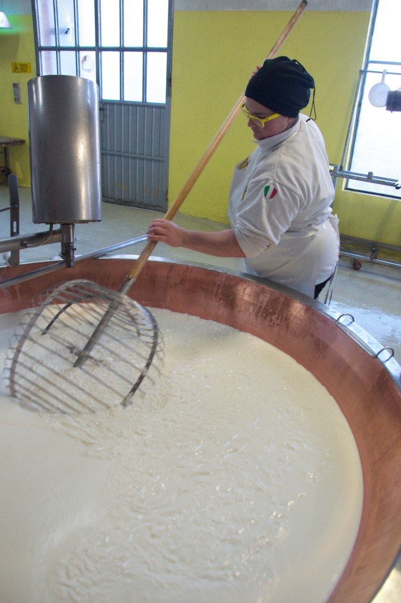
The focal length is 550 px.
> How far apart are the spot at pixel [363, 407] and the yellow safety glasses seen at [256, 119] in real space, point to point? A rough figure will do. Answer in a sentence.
The distance from the spot at pixel [363, 407] to the yellow safety glasses seen at [256, 119] is 1.2 m.
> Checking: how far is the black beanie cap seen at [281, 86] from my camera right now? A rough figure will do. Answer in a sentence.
Relative to the camera, the black beanie cap seen at [281, 86] sits at a depth of 2.0 m.
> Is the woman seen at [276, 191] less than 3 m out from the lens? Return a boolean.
True
